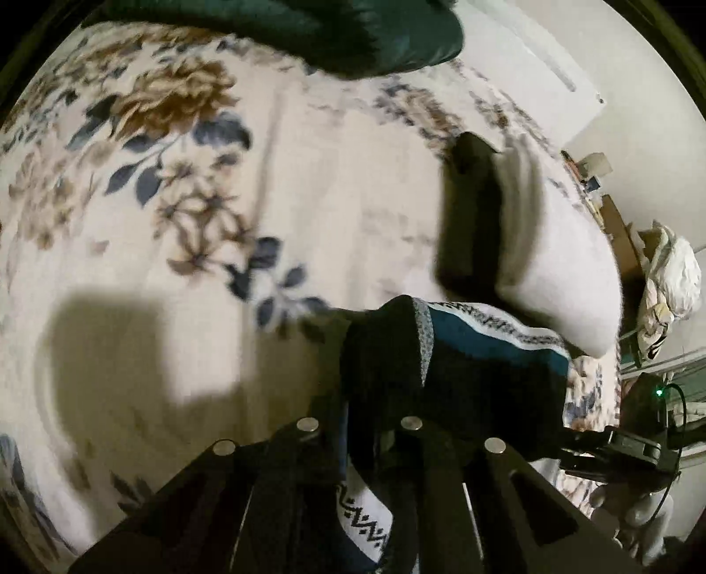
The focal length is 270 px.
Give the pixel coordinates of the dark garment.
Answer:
(463,375)

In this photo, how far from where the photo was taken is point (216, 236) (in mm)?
162

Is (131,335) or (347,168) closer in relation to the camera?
(131,335)

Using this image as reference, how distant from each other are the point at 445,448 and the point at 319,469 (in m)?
0.036

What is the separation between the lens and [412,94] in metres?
0.331

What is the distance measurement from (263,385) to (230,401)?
0.023 meters

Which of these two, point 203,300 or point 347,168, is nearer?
point 203,300

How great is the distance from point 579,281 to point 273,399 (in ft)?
0.932

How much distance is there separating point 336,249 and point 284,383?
0.102 m

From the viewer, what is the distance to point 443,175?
0.288m

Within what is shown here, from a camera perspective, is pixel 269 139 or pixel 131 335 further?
pixel 269 139

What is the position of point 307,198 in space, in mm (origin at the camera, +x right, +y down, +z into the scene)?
(-38, -79, 200)

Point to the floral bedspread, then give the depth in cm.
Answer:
(176, 220), 15.2 cm

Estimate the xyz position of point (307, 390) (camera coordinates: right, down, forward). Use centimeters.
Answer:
(-3.1, 5.6, 16.1)

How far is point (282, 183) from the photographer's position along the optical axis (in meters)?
0.194

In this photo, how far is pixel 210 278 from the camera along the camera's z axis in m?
0.154

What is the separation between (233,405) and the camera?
5.50 inches

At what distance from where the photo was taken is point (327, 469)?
6.2 cm

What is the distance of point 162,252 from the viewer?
0.143 metres
